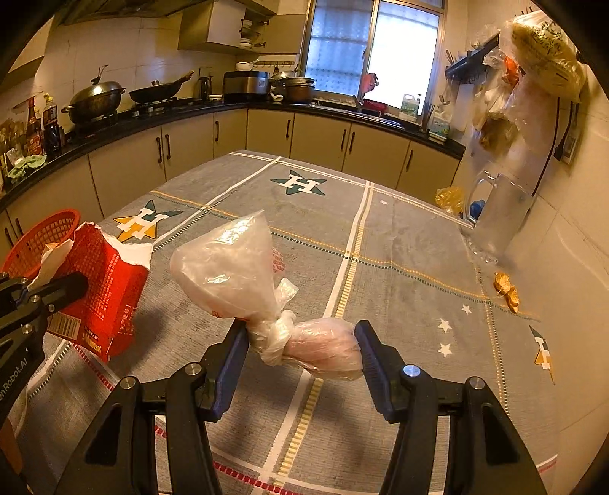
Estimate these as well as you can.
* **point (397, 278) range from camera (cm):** 25.2
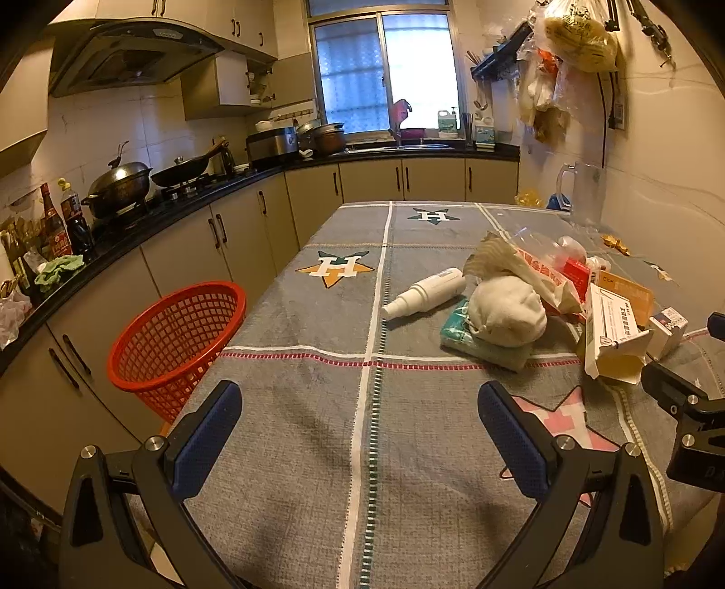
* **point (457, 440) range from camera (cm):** 15.3
